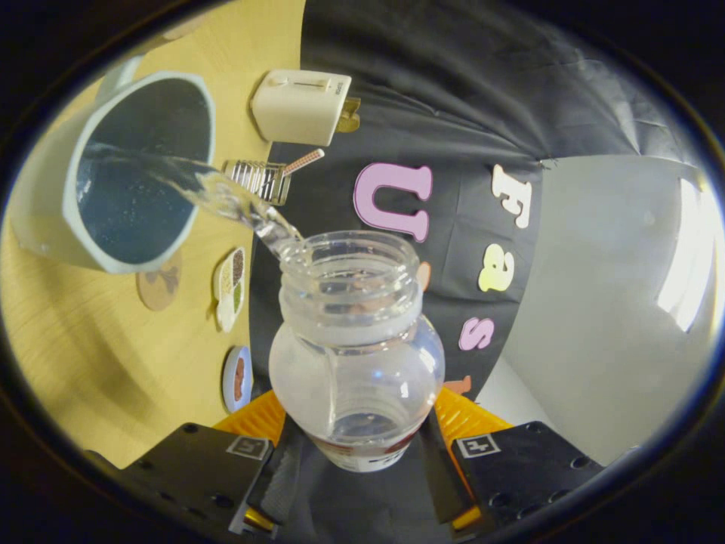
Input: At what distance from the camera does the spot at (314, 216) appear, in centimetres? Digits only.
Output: 80.6
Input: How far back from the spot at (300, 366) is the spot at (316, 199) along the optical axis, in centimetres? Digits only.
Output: 72.2
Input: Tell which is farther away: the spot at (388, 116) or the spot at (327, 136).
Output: spot at (388, 116)
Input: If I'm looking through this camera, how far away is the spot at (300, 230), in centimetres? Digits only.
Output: 79.8
